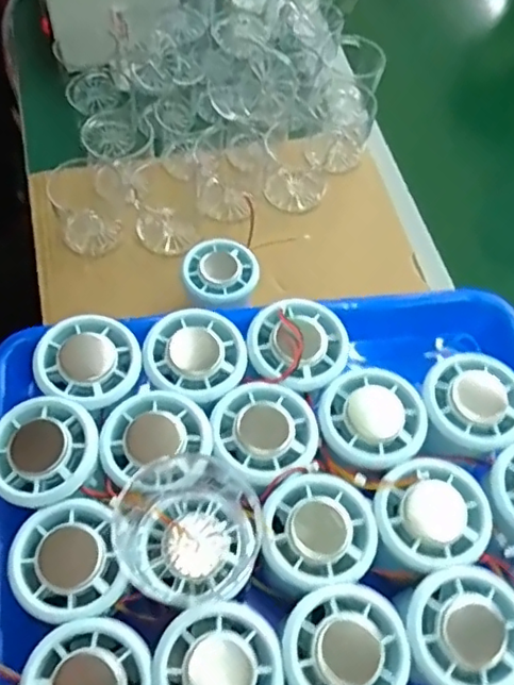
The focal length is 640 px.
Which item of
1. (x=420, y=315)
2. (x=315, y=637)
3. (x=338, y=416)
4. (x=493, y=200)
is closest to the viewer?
(x=315, y=637)

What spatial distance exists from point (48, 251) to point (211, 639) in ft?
1.213

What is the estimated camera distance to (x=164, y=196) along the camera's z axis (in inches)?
23.87

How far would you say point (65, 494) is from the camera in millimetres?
301

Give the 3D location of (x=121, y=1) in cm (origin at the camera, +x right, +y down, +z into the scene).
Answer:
(-13.1, -32.7, 64.7)

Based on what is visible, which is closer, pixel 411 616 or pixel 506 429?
pixel 411 616

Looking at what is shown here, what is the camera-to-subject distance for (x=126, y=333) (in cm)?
35.7

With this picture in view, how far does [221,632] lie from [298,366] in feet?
0.481

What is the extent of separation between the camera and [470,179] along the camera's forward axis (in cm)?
142.0

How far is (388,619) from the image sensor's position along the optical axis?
0.288 metres

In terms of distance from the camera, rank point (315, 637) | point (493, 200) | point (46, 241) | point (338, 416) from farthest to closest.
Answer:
point (493, 200) → point (46, 241) → point (338, 416) → point (315, 637)

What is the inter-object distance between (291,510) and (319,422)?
5.2cm

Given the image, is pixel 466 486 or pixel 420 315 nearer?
pixel 466 486

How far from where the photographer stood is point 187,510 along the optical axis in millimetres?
306

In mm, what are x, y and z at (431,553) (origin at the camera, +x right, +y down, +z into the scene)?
(85, 103, 310)

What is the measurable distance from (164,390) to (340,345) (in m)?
0.105

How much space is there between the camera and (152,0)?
0.656 metres

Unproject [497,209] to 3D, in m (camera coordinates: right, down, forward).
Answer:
(0.508, -0.279, 1.431)

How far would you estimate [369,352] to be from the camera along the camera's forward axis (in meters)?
0.430

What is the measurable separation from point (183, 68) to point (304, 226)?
0.650 ft

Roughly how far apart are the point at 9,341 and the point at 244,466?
6.53 inches

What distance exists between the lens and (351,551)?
0.306 m
